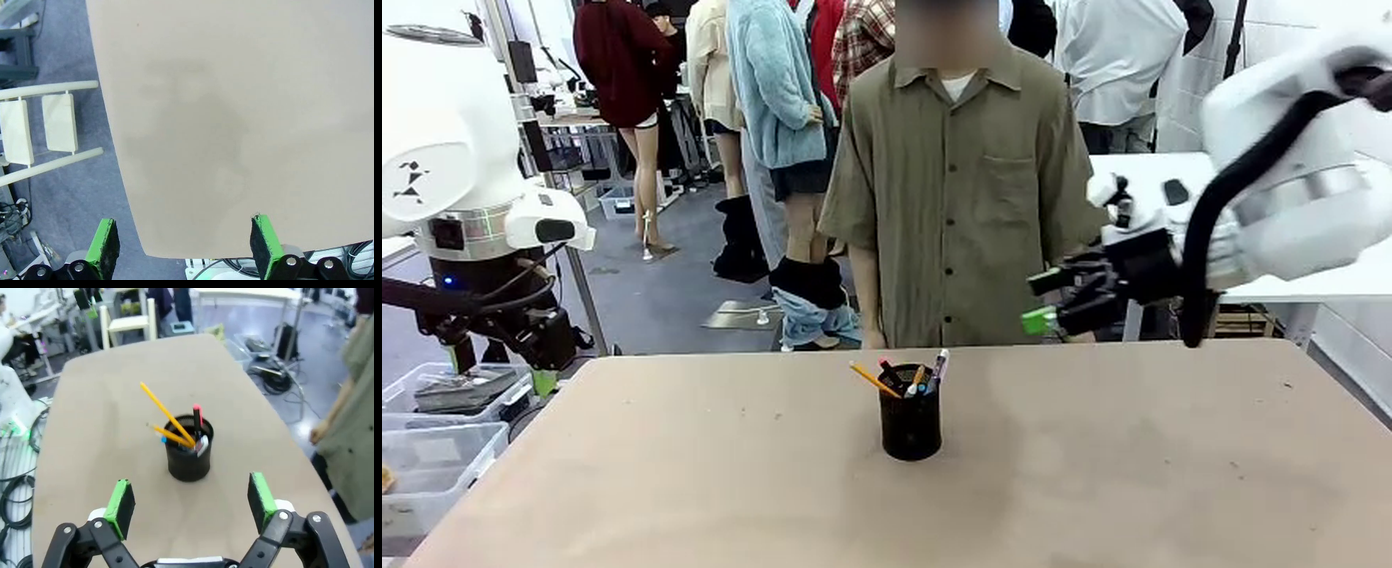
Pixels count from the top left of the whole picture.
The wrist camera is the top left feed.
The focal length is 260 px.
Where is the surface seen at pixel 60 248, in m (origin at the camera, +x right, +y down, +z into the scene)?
(-0.972, 0.825, 1.676)

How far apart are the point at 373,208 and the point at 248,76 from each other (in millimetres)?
278

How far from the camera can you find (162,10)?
12.25 inches

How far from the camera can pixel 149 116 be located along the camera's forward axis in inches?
13.93

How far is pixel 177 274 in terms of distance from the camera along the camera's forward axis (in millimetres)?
1443

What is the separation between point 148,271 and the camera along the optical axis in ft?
4.905

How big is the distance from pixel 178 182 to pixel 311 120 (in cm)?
20.5

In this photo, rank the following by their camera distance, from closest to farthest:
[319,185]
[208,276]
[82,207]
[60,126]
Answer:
[319,185]
[208,276]
[60,126]
[82,207]

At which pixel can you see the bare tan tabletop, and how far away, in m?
(247, 88), 0.316 m

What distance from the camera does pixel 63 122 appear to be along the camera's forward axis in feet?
3.781

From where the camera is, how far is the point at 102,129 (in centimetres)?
131.2

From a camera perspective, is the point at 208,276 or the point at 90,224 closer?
the point at 208,276

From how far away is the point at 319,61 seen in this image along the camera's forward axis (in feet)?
0.936

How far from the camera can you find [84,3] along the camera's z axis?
1.154 metres

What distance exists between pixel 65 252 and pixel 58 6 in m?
1.705

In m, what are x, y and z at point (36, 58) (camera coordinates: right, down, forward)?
(-0.895, -0.504, 1.300)

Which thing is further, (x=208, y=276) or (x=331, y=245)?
(x=208, y=276)

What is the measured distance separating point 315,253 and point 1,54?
6.295ft
